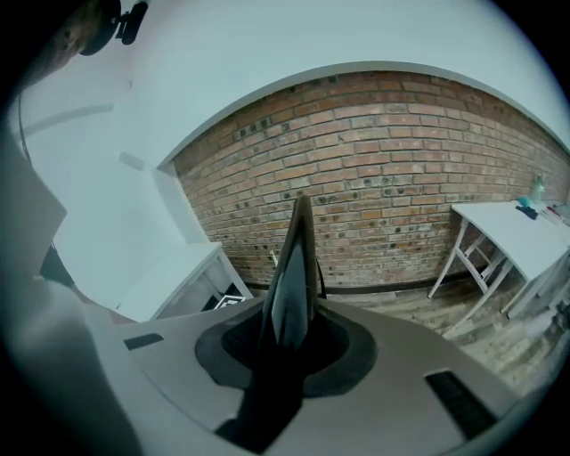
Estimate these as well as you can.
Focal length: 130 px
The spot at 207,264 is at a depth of 714 millimetres.
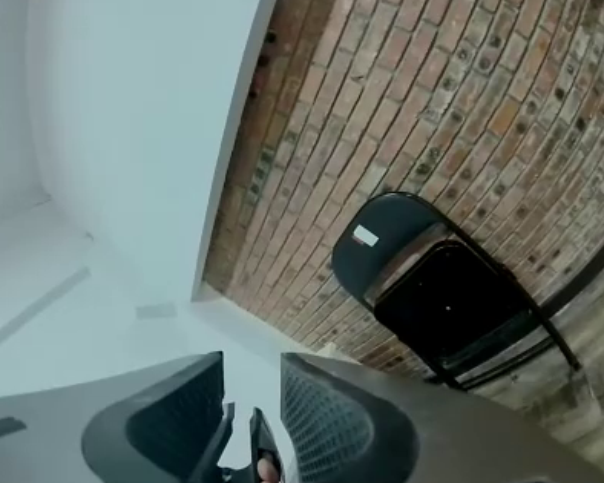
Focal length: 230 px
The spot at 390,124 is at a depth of 629 millimetres.
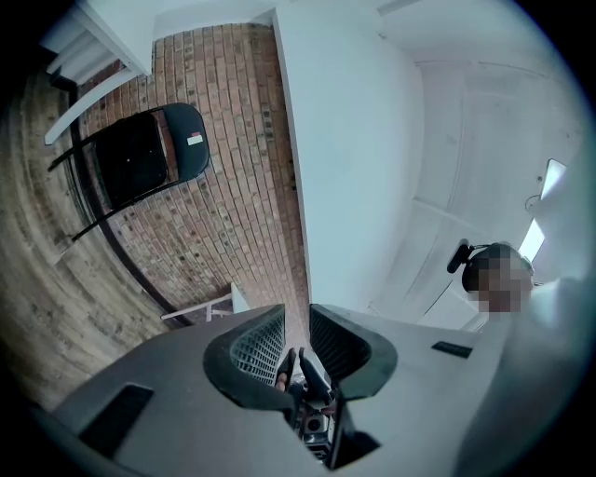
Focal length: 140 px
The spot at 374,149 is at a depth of 936 millimetres.
